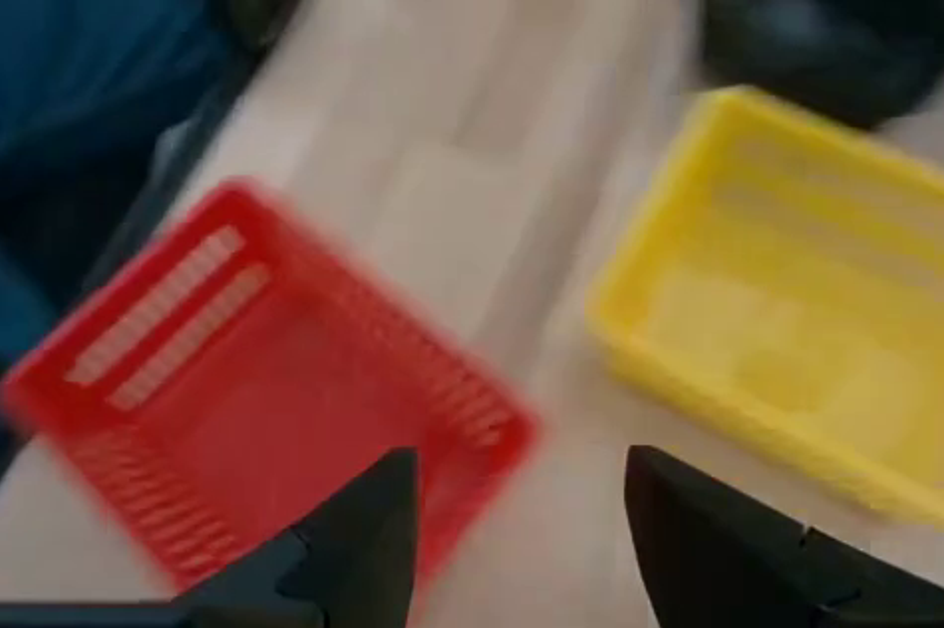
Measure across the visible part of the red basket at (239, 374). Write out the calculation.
Physical size ≈ 10.8 cm
Edge pixels: (146, 547), (392, 301)
Size in the image = sqrt((392 - 146)^2 + (547 - 301)^2) = 348 px
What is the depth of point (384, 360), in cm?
25.9
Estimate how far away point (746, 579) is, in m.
0.069
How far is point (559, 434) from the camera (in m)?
0.254
